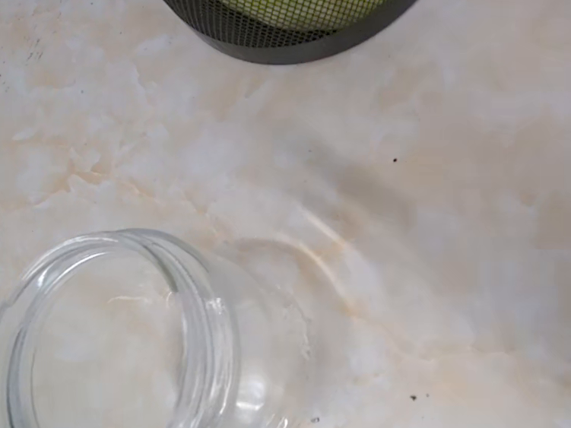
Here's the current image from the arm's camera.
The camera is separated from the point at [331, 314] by 24.4 cm.
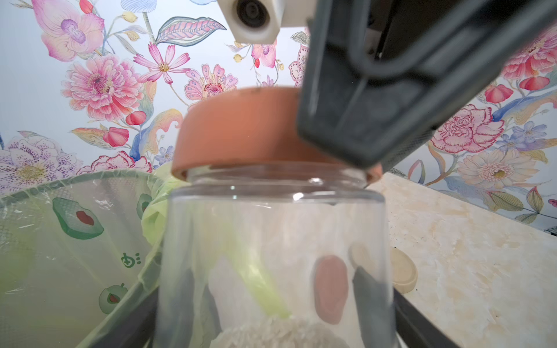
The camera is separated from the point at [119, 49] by 37.2 cm.
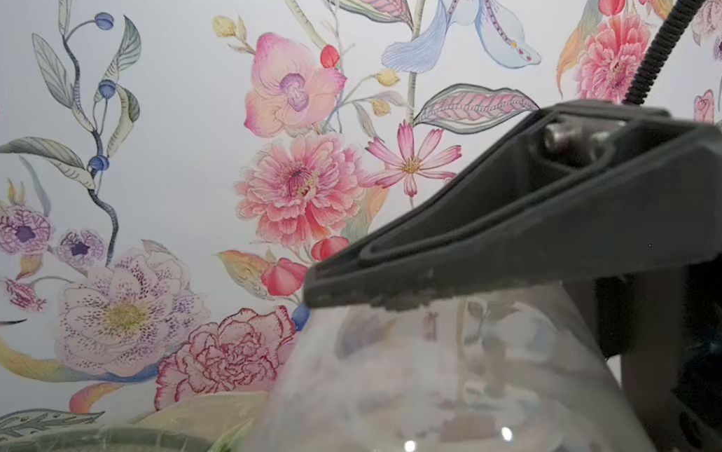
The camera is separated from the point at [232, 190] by 47.0 cm.
